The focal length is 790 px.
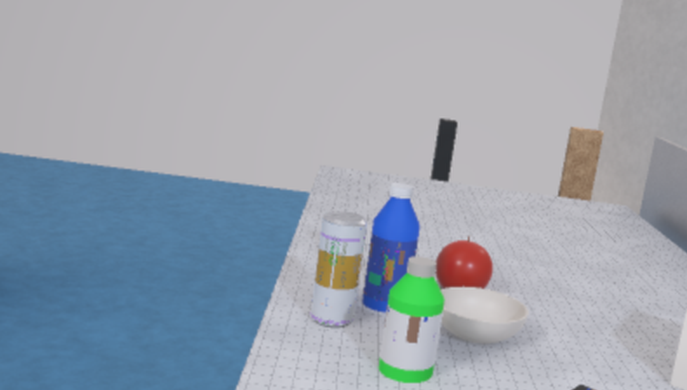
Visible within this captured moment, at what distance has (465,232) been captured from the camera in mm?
1476

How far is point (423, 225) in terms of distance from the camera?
1.489 metres

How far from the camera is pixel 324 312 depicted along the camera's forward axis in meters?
0.965

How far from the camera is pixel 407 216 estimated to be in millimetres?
1019

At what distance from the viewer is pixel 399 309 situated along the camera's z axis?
0.835 metres

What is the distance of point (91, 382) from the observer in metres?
2.701

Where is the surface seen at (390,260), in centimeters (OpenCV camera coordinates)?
(6.1, 8.5, 102.1)

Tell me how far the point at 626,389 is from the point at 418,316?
0.271 m

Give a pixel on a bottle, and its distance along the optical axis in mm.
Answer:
(413, 324), 832 mm

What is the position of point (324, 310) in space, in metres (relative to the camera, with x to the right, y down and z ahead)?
(-0.021, 0.139, 0.964)

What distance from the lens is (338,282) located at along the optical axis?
0.954 meters

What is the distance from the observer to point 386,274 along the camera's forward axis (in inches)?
40.39
